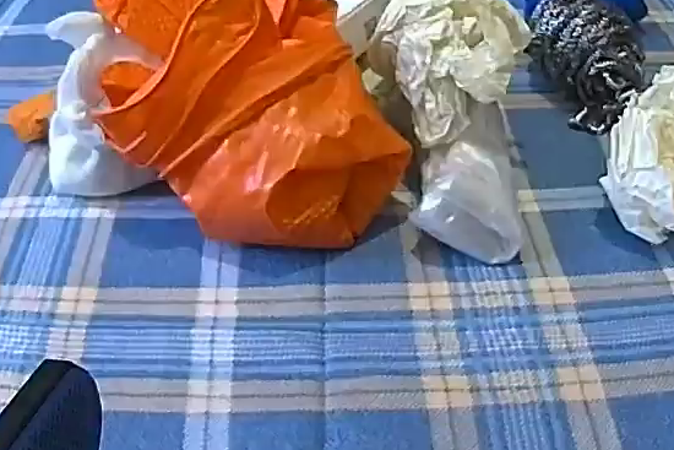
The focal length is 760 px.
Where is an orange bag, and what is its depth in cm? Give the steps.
Pixel: (259, 125)
Opposite edges: (121, 151), (352, 59)
Apparent size = √((352 − 121)² + (151 − 59)²) = 249 px
Physical size ≈ 8.0 cm
Depth = focal length × physical size / apparent size = 760 × 8.0 / 249 = 24.4 cm
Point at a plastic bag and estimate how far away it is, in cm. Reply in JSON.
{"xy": [471, 209], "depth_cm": 23.6}
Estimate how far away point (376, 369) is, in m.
0.212
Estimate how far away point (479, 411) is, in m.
0.201
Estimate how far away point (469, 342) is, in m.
0.222
